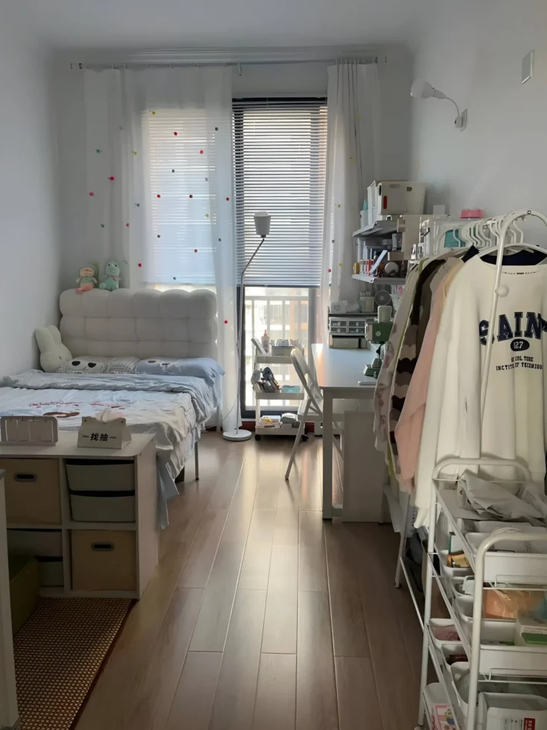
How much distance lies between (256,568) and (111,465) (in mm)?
849

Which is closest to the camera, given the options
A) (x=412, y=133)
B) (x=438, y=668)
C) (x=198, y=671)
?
(x=438, y=668)

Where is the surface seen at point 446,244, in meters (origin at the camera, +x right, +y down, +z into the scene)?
(0.69, -0.48, 2.32)

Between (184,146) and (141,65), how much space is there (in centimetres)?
67

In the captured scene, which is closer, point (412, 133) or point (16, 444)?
point (16, 444)

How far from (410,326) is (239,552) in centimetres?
149

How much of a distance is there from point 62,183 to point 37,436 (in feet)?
9.31

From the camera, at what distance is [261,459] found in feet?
13.7

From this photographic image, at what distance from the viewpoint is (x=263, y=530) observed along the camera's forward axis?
3040mm

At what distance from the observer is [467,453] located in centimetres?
163

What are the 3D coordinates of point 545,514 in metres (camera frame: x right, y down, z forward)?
(0.65, 0.36, 1.40)

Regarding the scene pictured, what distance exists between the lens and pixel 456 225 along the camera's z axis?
7.38 ft

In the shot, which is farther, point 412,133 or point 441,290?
point 412,133

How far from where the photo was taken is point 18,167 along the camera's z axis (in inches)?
155

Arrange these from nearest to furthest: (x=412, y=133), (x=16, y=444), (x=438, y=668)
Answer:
1. (x=438, y=668)
2. (x=16, y=444)
3. (x=412, y=133)

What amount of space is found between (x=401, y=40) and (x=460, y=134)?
1643 mm

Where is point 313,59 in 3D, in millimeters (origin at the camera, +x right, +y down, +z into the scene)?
(299, -2275, 4314)

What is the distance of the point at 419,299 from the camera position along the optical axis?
1.92 metres

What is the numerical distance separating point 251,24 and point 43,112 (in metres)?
1.67

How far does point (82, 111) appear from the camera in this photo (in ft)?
14.7

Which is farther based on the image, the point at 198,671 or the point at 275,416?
the point at 275,416

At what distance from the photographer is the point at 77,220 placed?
461 centimetres

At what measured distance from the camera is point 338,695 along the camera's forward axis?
1.87 meters
